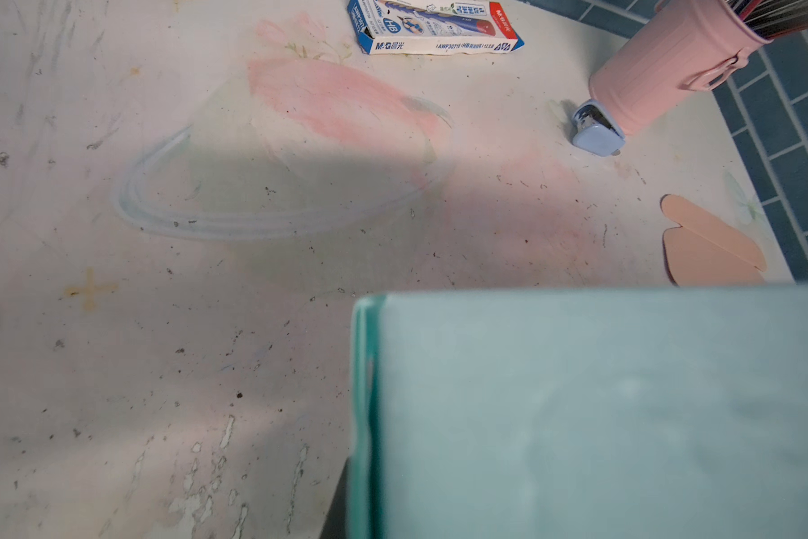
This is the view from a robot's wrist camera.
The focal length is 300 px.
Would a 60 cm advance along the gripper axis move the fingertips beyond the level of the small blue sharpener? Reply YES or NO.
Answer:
YES
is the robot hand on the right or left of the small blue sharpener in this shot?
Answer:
left
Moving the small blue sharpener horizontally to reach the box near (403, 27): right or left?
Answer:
left
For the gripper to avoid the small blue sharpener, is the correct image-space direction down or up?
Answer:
down
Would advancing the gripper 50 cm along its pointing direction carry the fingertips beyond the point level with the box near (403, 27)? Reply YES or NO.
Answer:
YES
